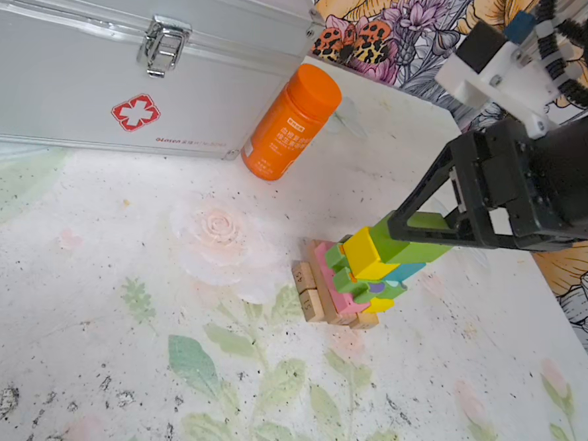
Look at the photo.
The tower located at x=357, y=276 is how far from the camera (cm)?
Somewhere near 37.7 cm.
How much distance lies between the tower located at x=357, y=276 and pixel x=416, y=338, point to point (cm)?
Roughly 15.0 cm.
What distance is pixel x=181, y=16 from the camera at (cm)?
Pixel x=181, y=16 sits about 30.5 cm away.
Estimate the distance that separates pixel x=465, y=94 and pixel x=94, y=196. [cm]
roughly 28.6 cm
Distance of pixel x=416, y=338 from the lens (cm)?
It's roughly 48.4 cm from the lens.
